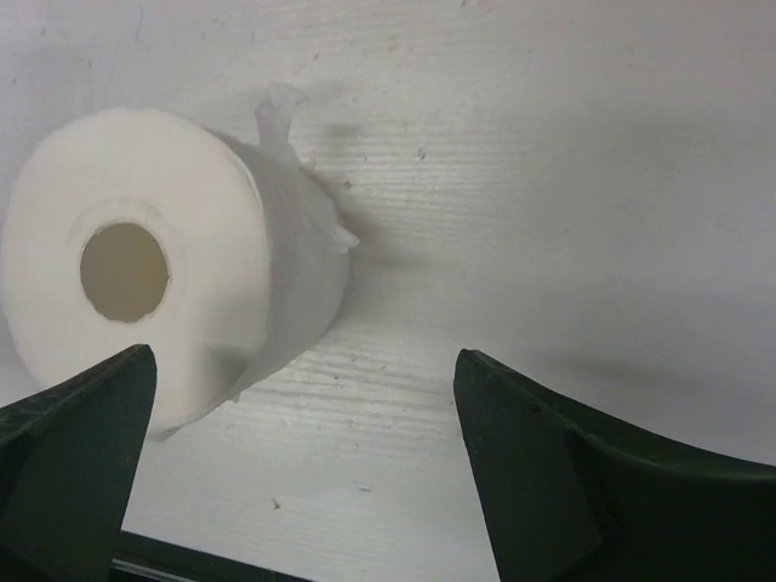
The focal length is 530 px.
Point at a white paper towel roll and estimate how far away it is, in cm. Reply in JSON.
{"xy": [176, 249], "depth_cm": 17.2}
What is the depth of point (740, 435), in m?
0.21
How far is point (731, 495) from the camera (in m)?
0.05
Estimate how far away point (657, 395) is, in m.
0.22
